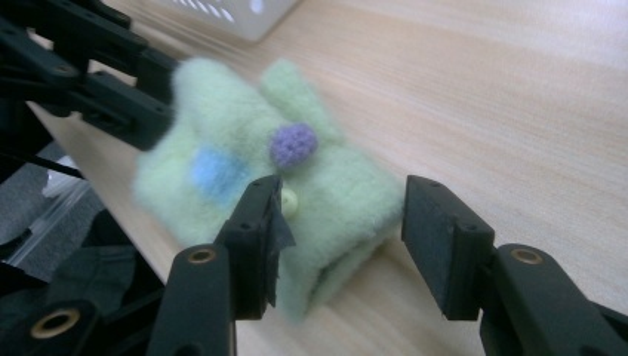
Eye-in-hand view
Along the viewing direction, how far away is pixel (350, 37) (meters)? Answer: 0.192m
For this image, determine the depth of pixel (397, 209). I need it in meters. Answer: 0.099m
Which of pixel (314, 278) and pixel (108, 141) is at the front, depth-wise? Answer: pixel (314, 278)
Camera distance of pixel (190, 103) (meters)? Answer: 0.122m
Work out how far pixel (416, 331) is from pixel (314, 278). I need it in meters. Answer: 0.045m
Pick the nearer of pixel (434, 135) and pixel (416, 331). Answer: pixel (416, 331)
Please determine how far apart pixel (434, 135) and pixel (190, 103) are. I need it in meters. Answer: 0.104m
